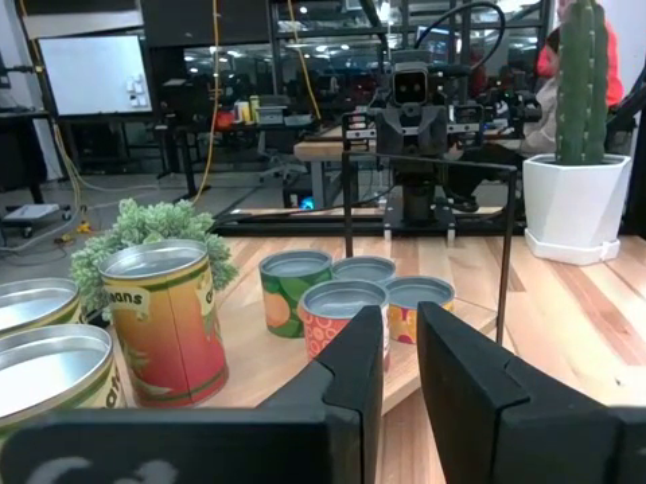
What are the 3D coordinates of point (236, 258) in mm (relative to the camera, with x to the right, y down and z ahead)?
(-131, 26, 679)

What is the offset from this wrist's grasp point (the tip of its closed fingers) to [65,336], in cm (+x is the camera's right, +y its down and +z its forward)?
(-13.9, 2.4, 10.3)

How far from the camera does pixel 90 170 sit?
485.2 cm

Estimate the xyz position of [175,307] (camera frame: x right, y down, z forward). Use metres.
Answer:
(-0.092, 0.041, 0.280)

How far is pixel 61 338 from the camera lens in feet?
0.690

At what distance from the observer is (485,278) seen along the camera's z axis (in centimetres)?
55.4

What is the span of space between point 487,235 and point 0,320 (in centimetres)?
65.6

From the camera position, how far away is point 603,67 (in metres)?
0.566

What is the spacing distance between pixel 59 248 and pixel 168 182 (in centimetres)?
134.1

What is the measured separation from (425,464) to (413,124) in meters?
0.409

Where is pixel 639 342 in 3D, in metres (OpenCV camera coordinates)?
(0.309, 0.098, 0.397)

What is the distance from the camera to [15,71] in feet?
13.374

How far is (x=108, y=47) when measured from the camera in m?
4.126

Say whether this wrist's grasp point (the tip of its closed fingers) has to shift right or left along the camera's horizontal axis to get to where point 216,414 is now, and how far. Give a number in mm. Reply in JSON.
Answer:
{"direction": "left", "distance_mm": 27}

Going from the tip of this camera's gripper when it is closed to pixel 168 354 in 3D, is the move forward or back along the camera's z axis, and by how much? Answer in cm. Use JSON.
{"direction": "forward", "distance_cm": 18.1}

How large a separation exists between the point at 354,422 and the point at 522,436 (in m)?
0.020

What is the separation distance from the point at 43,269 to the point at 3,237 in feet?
2.766

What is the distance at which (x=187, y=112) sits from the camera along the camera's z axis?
4.127 meters

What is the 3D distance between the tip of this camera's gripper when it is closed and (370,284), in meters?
0.223

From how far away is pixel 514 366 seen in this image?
6.8 centimetres

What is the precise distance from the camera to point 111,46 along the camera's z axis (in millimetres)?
4117

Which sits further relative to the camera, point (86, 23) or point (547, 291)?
point (86, 23)

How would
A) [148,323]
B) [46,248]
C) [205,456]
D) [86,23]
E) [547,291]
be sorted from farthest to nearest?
[86,23]
[46,248]
[547,291]
[148,323]
[205,456]

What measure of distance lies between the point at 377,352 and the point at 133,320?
9.54 inches

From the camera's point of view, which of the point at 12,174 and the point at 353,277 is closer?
the point at 353,277

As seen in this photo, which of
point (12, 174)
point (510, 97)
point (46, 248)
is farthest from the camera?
point (12, 174)

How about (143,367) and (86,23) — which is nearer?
(143,367)
